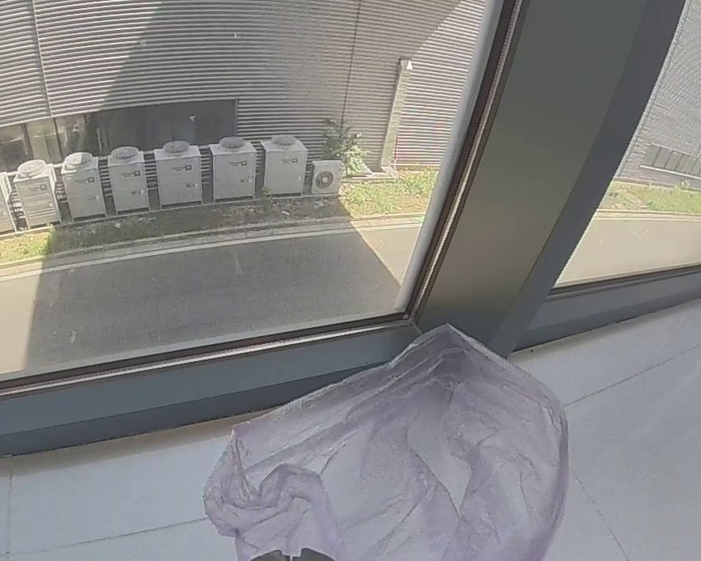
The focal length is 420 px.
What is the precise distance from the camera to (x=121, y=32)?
1.035 ft

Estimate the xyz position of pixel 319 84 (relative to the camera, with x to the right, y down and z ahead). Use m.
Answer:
(-0.028, -0.206, 0.429)

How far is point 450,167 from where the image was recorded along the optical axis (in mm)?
556

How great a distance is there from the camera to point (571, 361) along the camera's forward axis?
0.77 m

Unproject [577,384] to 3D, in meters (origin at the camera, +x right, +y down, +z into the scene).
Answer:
(0.424, 0.179, 0.727)

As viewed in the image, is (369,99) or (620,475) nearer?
(369,99)

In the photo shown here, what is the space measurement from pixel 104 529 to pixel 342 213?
0.49 meters

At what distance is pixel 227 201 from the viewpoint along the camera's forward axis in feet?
1.53

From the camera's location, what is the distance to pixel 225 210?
0.47 meters

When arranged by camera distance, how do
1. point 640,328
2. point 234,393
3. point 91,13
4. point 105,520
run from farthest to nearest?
point 640,328 → point 234,393 → point 105,520 → point 91,13

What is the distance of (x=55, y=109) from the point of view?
1.066 feet

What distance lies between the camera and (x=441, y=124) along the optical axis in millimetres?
517

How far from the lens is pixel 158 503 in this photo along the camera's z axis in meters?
0.42

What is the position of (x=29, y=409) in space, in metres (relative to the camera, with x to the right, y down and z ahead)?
(-0.404, 0.155, 0.419)

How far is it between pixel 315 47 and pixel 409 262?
13.23 inches

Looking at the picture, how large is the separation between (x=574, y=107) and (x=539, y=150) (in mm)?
60

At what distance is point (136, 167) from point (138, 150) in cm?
1.9

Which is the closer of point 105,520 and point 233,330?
point 105,520

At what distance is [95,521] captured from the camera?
0.38m

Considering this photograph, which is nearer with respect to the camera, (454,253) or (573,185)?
(573,185)

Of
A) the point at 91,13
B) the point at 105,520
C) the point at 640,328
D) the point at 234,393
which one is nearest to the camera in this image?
the point at 91,13

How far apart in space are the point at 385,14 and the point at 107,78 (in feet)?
0.92

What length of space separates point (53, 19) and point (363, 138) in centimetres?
34.1
